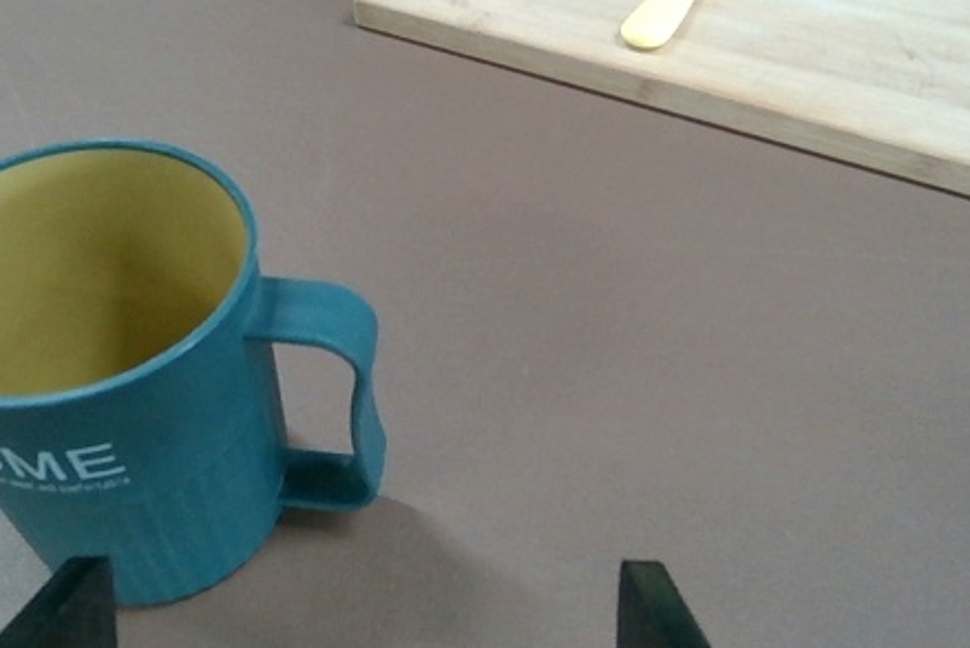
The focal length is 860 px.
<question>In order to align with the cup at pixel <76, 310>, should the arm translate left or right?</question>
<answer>left</answer>
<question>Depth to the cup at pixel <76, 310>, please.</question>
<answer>0.246 m</answer>
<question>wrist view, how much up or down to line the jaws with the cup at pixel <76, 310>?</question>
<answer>0.048 m up</answer>
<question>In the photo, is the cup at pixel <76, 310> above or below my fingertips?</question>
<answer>above</answer>
